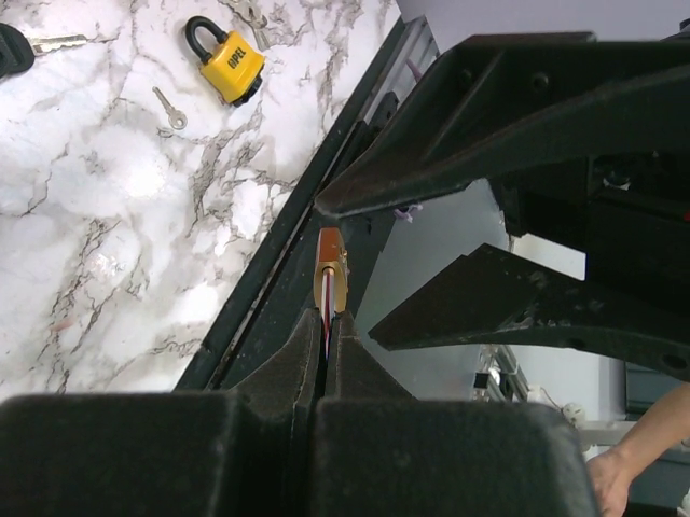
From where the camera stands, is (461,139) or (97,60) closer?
(461,139)

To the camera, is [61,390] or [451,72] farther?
[61,390]

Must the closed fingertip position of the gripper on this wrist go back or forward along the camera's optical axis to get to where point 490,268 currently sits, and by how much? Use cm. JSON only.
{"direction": "forward", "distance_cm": 4.5}

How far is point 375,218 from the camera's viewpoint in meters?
0.55

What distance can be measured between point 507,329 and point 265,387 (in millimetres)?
118

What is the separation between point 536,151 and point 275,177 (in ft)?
1.06

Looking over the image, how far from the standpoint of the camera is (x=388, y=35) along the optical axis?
0.62 meters

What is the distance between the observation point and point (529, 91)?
13.7 centimetres

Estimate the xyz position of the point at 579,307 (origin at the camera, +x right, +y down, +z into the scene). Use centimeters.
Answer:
(9.1, 1.7, 16.4)

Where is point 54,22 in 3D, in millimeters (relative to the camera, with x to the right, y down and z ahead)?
(-185, -152, 263)

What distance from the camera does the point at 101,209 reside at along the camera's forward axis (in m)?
0.28

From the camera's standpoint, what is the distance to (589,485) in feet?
0.10

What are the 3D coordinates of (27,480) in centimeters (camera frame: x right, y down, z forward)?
(-2.3, 1.6, 3.0)

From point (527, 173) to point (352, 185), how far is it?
0.08 meters

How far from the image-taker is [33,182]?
0.25 metres

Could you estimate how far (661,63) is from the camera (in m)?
0.10

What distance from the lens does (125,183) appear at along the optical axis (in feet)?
0.96

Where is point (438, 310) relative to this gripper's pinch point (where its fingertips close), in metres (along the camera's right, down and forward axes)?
(0.046, 0.002, 0.036)

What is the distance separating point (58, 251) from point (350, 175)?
0.700 feet

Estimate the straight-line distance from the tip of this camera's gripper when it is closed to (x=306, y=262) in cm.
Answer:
29.6

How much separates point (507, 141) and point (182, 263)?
10.73 inches

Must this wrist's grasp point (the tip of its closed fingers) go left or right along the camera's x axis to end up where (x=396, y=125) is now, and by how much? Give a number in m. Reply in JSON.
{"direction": "right", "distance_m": 0.024}

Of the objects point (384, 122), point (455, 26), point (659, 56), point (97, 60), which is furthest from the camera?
point (455, 26)

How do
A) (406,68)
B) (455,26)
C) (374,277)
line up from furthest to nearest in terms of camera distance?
(455,26)
(406,68)
(374,277)

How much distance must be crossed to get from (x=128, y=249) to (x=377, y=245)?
31.9 centimetres

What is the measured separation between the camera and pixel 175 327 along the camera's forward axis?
12.43 inches

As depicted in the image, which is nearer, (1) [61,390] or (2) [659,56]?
(2) [659,56]
